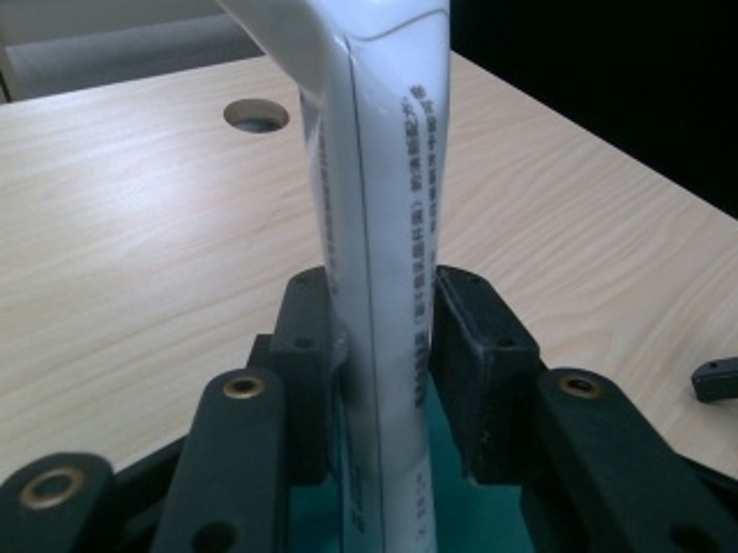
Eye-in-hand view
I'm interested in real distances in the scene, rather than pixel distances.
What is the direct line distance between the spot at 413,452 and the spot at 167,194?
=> 0.261 m
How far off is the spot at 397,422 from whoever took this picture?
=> 0.085 m
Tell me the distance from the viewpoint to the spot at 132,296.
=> 0.244 m
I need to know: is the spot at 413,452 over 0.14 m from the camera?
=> Nope
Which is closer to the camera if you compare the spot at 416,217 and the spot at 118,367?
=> The spot at 416,217
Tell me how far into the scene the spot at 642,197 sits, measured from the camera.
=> 0.390 m
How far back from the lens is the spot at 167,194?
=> 0.298 m
